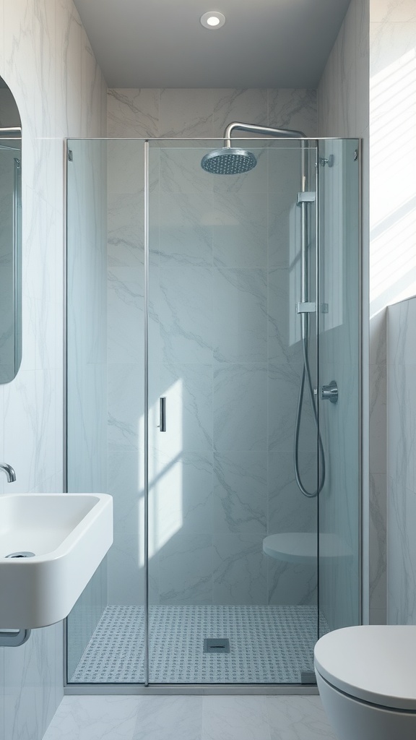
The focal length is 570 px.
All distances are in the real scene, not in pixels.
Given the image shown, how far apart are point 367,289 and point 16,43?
1411 mm

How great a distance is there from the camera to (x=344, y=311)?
2.28 meters

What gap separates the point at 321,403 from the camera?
2.29 m

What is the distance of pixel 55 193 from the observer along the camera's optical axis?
7.10 ft

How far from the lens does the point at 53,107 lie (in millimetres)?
2084

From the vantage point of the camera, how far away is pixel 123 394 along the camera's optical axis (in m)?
2.28

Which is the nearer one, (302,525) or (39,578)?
(39,578)

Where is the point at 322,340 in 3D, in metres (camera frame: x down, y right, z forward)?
(-0.12, 0.46, 2.29)

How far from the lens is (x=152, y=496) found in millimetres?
2262

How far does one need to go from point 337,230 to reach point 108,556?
1581 mm

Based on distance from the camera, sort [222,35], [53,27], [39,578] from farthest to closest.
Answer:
[222,35]
[53,27]
[39,578]

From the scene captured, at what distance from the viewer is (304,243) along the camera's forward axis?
7.39 feet

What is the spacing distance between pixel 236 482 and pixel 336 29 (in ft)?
6.73

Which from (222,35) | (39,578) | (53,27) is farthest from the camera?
(222,35)

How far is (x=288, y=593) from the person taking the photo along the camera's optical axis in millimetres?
2258

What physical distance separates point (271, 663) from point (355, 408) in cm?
105

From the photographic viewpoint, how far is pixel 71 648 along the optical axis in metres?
2.27

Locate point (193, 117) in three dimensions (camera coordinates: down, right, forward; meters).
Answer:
(-1.38, -0.08, 3.15)

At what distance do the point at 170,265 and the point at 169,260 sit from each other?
2 centimetres

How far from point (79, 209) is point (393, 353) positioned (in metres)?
1.34

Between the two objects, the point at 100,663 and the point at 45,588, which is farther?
the point at 100,663

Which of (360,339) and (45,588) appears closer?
(45,588)

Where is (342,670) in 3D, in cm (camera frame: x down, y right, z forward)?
(66, 29, 125)
